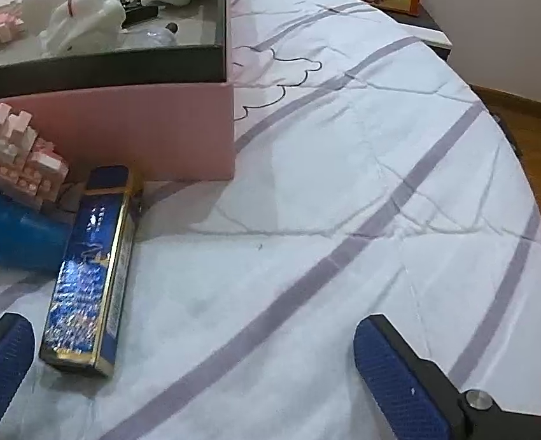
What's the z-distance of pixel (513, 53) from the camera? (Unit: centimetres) 131.6 centimetres
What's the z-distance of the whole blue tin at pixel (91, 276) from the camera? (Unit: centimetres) 11.4 centimetres
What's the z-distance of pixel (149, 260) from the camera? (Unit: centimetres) 13.2 centimetres
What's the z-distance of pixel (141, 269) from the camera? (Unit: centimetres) 12.9 centimetres
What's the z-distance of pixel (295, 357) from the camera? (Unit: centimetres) 11.5 centimetres
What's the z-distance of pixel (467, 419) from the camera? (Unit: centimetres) 7.0 centimetres
